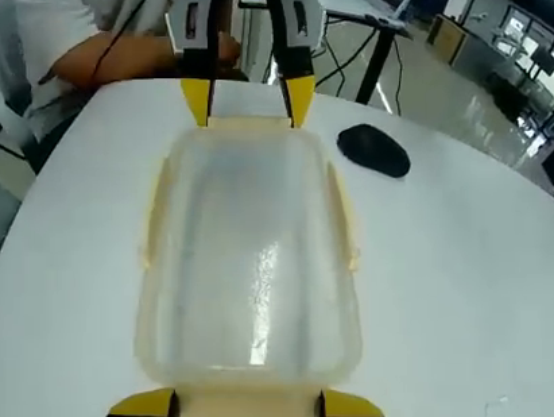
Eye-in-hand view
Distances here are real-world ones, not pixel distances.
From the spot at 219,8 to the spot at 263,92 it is 10in.
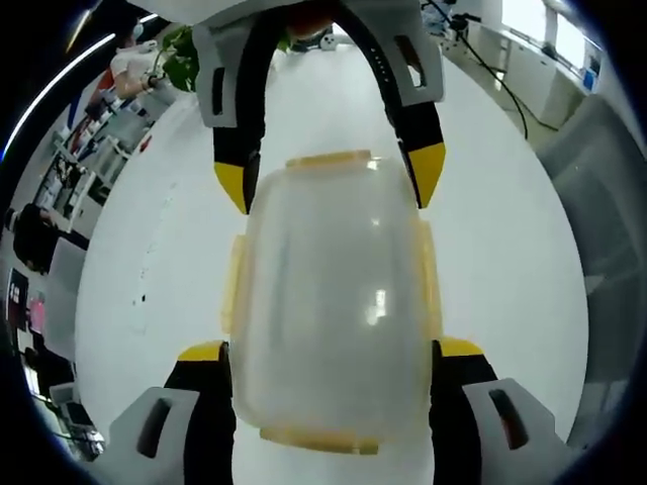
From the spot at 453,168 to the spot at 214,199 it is 12in.
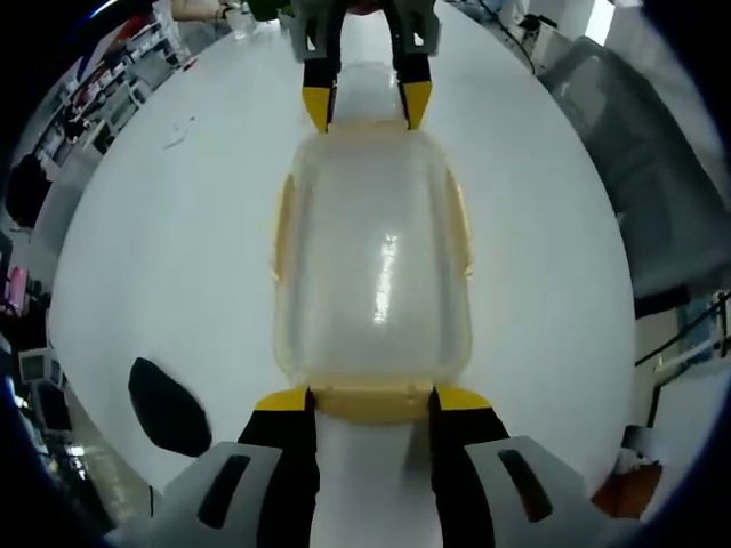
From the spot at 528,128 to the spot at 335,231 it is 10in.
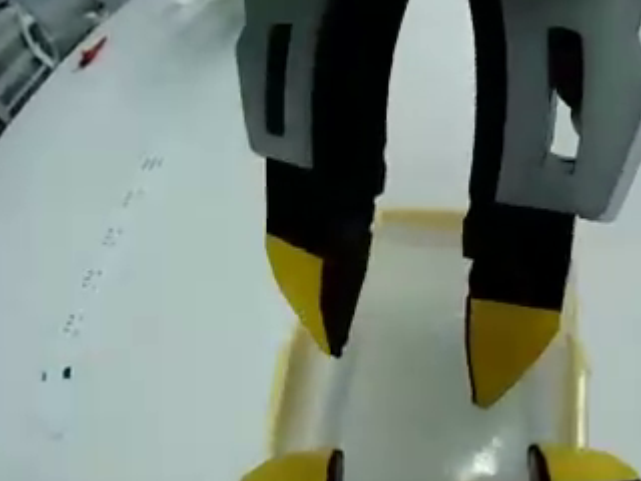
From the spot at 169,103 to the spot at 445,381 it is 17in.
